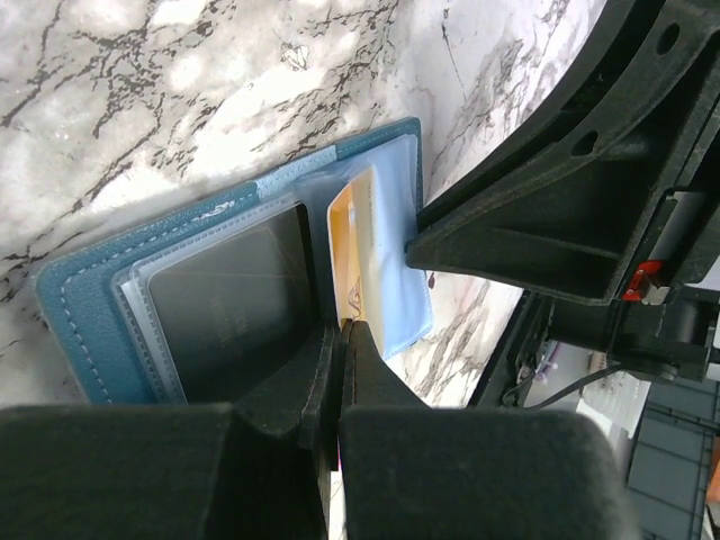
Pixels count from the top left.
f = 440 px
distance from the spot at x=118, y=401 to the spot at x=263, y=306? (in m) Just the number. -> 0.046
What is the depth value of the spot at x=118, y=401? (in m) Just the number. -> 0.102
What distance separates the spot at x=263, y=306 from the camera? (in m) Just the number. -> 0.134
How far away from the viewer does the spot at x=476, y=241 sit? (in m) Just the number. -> 0.176
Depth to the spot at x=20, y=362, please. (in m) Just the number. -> 0.091
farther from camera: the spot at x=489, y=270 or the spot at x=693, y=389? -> spot at x=693, y=389
